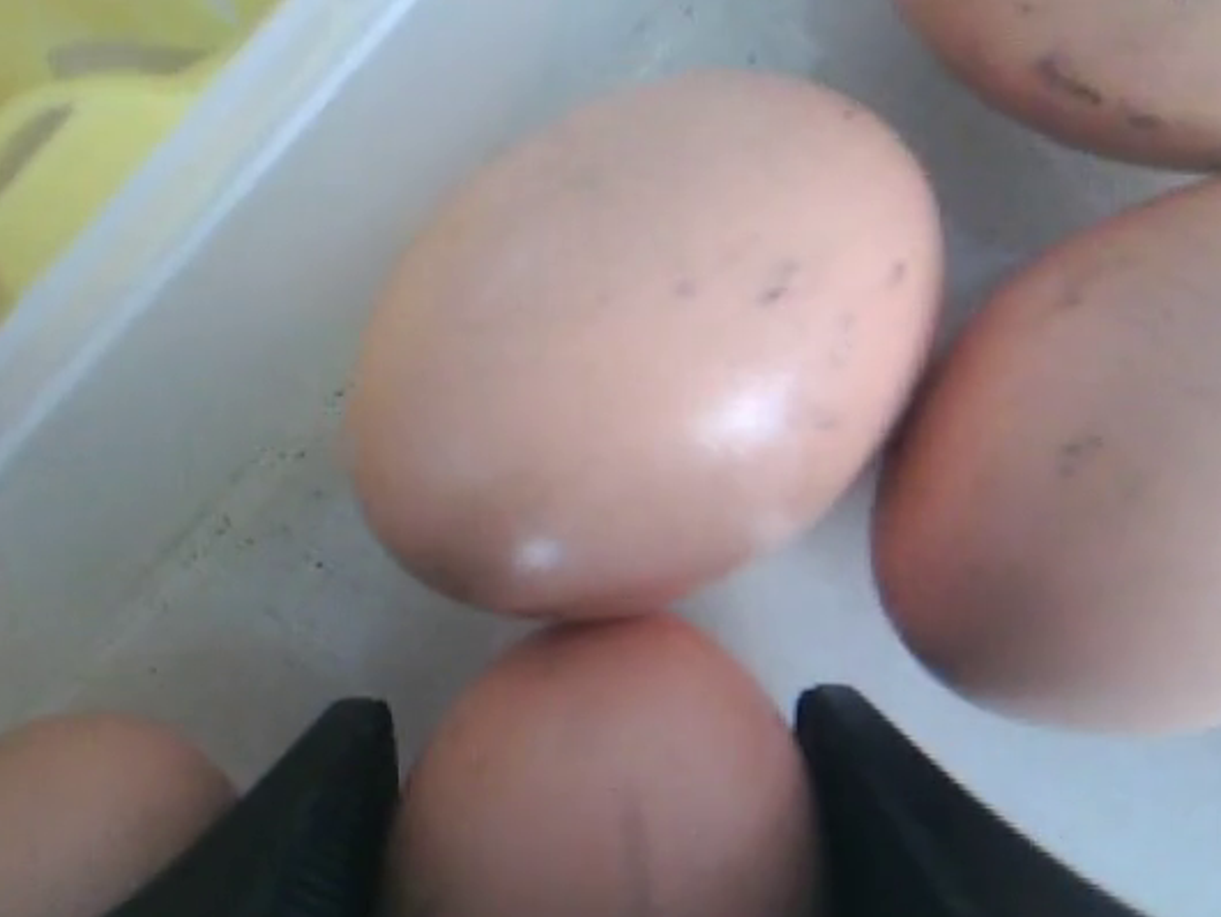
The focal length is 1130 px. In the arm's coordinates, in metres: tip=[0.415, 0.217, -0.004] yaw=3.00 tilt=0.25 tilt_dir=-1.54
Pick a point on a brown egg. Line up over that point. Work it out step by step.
Brown egg: at (1100, 505)
Going straight down, the gripper lands at: (592, 779)
Gap right in the picture: about 0.038 m
Gap up in the picture: about 0.035 m
Picture right, in the arm's axes = (cos(yaw), sin(yaw)) = (cos(3.00), sin(3.00)) = (-0.990, 0.141)
Picture up, in the arm's axes = (-sin(yaw), cos(yaw)) = (-0.141, -0.990)
Move = gap right * picture right + gap up * picture up = 0.038 * (-0.990, 0.141) + 0.035 * (-0.141, -0.990) = (-0.043, -0.029) m
Target = tip + move = (0.415, 0.217) + (-0.043, -0.029) = (0.372, 0.188) m
Distance to move = sqrt((-0.043)^2 + (-0.029)^2) = 0.052 m
Already lined up (within 0.02 m)? 0.052 >= 0.02, so no
